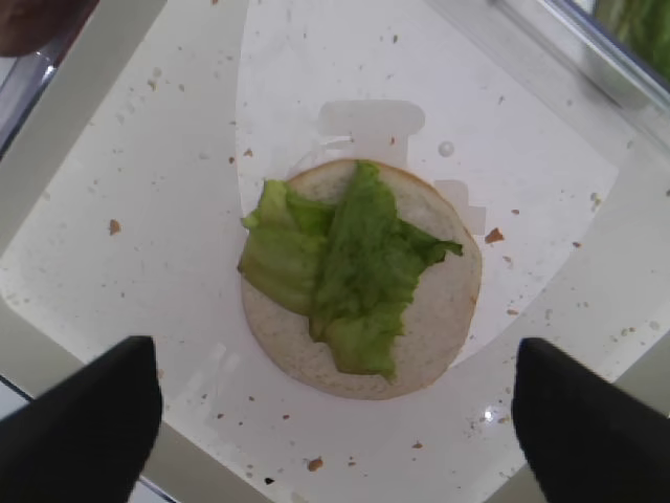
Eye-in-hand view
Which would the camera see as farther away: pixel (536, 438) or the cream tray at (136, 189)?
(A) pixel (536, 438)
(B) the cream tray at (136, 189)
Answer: (B)
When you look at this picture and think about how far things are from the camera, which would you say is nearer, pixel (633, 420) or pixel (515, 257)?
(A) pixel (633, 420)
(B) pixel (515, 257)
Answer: (A)
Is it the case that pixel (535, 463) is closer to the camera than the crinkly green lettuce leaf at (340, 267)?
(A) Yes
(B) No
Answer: (A)
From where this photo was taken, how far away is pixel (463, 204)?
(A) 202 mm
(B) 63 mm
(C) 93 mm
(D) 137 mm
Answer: (A)
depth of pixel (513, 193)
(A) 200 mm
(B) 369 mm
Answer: (A)
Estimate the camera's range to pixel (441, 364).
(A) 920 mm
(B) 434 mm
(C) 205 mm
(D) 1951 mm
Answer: (C)
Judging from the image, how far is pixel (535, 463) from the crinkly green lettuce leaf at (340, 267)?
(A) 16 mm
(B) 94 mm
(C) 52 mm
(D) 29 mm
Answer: (B)
